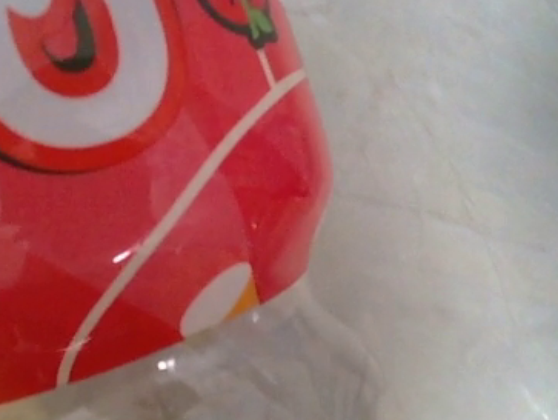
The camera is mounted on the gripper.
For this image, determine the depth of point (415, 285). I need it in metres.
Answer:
0.11 m.
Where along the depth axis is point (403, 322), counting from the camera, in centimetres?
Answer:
11 cm.
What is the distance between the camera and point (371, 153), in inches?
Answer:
4 in.
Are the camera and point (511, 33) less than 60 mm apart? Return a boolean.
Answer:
False
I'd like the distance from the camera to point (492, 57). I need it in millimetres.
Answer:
112 mm.
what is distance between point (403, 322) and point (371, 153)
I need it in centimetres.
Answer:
3 cm.
